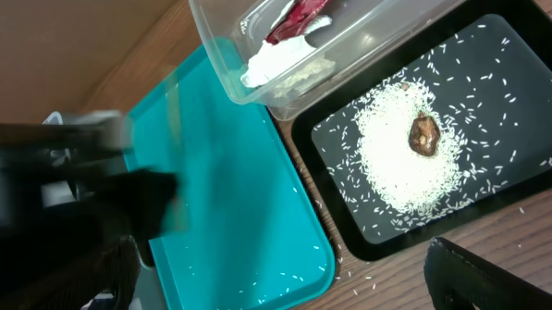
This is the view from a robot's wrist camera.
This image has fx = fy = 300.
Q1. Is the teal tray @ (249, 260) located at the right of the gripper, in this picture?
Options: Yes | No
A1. No

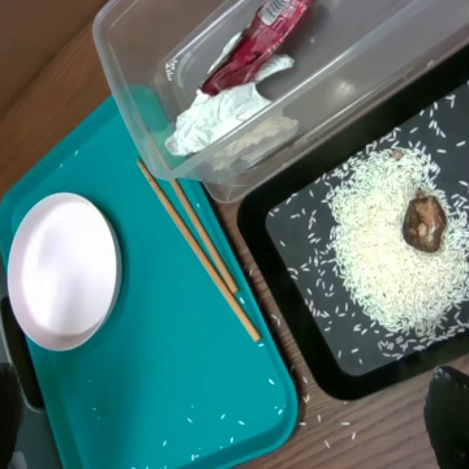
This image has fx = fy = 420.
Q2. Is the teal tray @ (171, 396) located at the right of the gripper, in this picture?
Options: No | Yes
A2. No

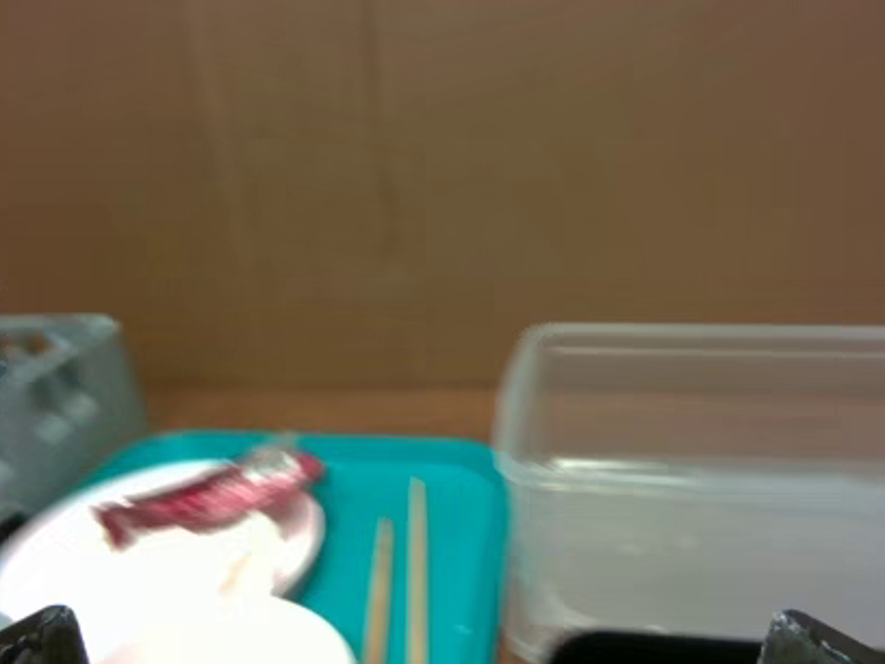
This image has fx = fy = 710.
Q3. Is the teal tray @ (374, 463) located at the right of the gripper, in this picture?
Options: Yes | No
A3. No

